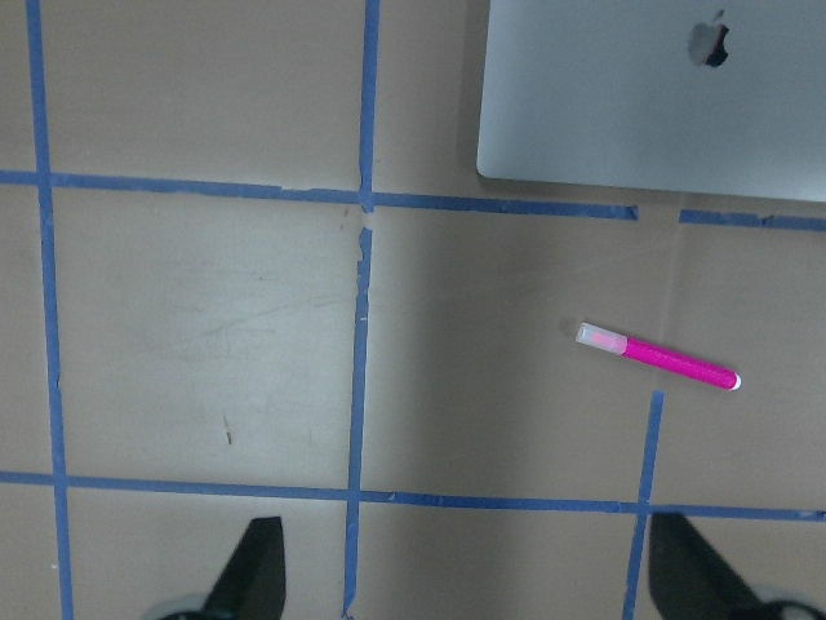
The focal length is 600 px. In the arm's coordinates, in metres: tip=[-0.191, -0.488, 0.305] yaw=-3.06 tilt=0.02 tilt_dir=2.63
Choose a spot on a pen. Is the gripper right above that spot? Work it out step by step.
Pen: pixel (658, 358)
Spot straight below the gripper: (427, 335)
Offset right in the image ≈ 0.179 m
Offset up in the image ≈ -0.021 m
Image right, in the arm's axes = (cos(yaw), sin(yaw)) = (cos(-3.06), sin(-3.06)) = (-0.997, -0.082)
Image up, in the arm's axes = (-sin(yaw), cos(yaw)) = (0.082, -0.997)
Move = offset right * image right + offset up * image up = 0.179 * (-0.997, -0.082) + (-0.021) * (0.082, -0.997) = (-0.180, 0.006) m
New position = tip + move = (-0.191, -0.488) + (-0.180, 0.006) = (-0.371, -0.482) m
Length of the move = sqrt((-0.180)^2 + 0.006^2) = 0.180 m
Lined up (within 0.02 m)? 0.180 >= 0.02, so no
